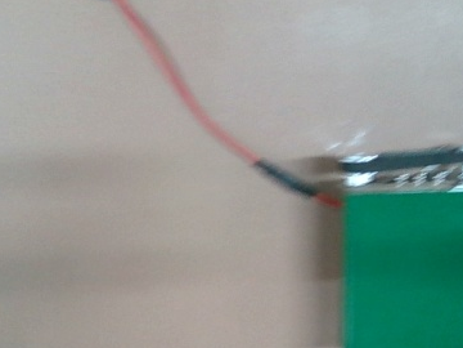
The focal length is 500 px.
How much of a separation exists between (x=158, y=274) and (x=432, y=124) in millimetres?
279

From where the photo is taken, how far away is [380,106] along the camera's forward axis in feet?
1.452

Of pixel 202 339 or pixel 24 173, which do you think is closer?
pixel 24 173

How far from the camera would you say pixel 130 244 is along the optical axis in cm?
45.7

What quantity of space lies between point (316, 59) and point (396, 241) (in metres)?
0.164

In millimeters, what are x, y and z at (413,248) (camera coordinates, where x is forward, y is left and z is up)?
(396, -142, -58)

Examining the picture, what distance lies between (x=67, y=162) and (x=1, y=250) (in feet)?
0.355

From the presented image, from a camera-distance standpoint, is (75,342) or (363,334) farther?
(75,342)

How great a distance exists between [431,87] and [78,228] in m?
0.336

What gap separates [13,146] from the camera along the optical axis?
1.431 ft

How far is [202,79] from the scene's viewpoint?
1.419 feet

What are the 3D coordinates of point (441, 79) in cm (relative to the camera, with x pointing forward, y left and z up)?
(44.0, -17.8, 8.0)

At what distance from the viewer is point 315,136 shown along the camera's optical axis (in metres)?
0.446

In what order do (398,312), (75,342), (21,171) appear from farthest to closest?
1. (75,342)
2. (21,171)
3. (398,312)

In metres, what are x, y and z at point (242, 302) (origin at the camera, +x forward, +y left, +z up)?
(0.472, -0.010, -0.123)

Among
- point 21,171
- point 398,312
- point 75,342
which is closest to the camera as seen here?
point 398,312

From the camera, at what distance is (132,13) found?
42.0 centimetres

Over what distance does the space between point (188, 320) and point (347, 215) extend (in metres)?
0.189

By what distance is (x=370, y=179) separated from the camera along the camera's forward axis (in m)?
0.390

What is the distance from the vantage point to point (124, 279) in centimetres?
46.3

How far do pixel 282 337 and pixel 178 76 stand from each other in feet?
0.871

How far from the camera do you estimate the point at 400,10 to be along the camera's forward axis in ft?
1.406

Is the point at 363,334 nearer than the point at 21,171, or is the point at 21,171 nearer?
the point at 363,334
